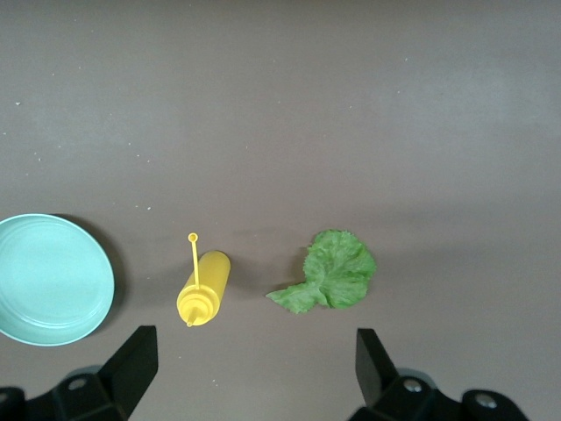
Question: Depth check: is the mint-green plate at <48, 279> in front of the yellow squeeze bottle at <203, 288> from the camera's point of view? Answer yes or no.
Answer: No.

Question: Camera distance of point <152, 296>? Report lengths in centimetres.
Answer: 51.9 cm.

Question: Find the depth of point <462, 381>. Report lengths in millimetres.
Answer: 572 mm.

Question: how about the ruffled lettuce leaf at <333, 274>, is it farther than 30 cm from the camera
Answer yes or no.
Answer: Yes.

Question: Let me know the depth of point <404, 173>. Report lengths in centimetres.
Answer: 50.8 cm.

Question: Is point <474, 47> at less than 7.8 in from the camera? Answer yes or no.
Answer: No.

